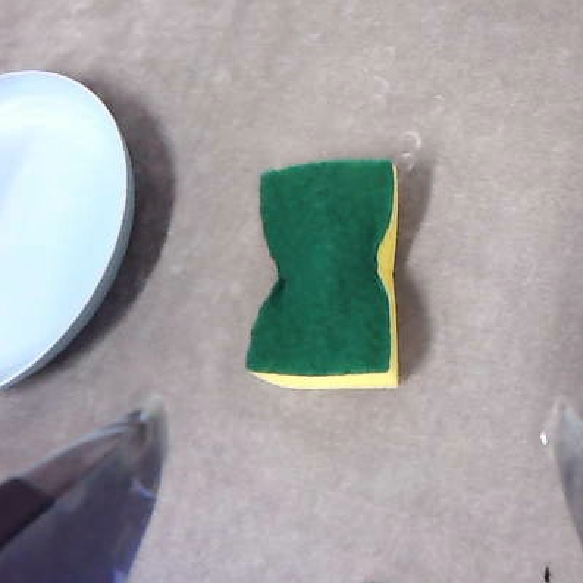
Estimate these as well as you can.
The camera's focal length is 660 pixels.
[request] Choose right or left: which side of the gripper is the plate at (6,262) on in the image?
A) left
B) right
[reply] A
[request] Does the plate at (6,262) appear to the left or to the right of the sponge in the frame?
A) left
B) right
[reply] A
